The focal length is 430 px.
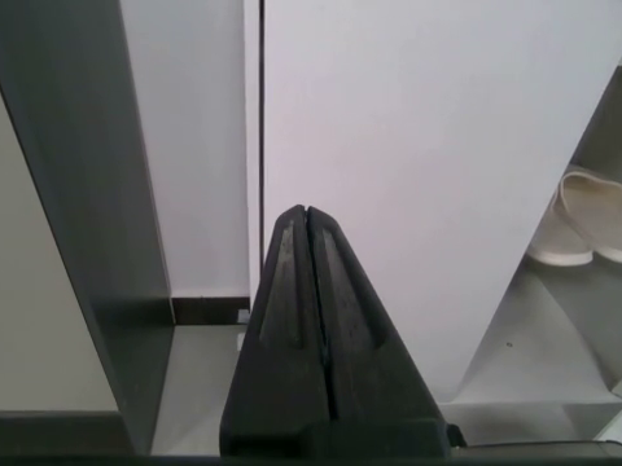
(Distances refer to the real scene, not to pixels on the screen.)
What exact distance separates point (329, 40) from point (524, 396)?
53.8 centimetres

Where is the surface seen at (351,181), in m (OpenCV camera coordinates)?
(0.031, -0.040, 0.343)

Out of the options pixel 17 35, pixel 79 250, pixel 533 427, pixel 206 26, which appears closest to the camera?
pixel 17 35

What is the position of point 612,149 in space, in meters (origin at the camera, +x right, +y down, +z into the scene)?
(0.404, -0.113, 0.618)

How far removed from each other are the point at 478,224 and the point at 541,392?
0.349m

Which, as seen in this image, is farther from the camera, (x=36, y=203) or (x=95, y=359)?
(x=95, y=359)

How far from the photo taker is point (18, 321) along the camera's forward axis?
1.315 ft

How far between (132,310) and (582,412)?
2.123 feet

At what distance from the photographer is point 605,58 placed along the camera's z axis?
1.014 ft

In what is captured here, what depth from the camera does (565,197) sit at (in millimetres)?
551

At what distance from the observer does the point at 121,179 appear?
1.593 feet

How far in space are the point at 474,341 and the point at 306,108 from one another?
334 millimetres

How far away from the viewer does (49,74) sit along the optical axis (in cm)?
31.8

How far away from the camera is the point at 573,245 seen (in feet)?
1.581

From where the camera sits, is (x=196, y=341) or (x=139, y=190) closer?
(x=139, y=190)

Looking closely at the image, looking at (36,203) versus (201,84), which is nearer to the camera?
(36,203)

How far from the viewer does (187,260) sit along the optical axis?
0.725 meters

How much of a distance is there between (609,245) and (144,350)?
58.1cm

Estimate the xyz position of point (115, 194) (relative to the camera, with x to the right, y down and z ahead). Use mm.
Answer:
(-223, -44, 471)

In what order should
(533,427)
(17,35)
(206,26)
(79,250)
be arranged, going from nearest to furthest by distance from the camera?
(17,35)
(79,250)
(206,26)
(533,427)

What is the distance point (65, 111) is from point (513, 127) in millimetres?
357

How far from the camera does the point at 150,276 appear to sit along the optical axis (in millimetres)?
624

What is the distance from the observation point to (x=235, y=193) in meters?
0.653
